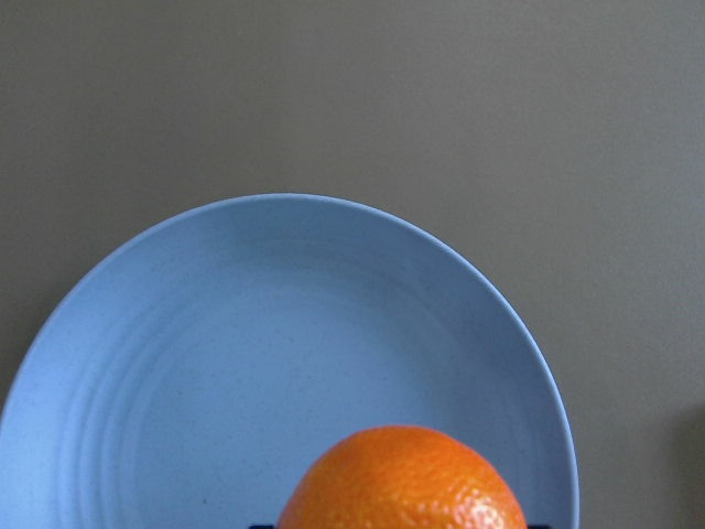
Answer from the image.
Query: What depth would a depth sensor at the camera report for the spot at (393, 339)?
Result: It's about 22.3 centimeters away.
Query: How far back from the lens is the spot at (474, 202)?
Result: 23.8 centimeters from the camera.
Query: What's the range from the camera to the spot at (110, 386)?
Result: About 22.3 centimeters from the camera.
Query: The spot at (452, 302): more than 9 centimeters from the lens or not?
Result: Yep.
